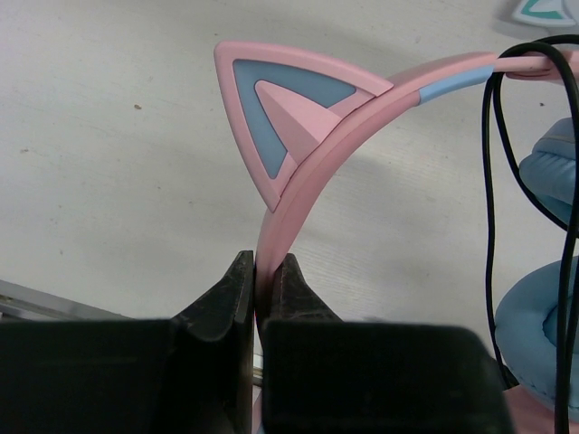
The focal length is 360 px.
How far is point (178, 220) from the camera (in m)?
0.354
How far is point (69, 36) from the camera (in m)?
0.330
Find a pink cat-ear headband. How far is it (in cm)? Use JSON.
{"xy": [302, 108], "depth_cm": 10.4}
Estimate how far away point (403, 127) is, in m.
0.349
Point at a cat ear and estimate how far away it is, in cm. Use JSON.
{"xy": [288, 95], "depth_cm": 10.3}
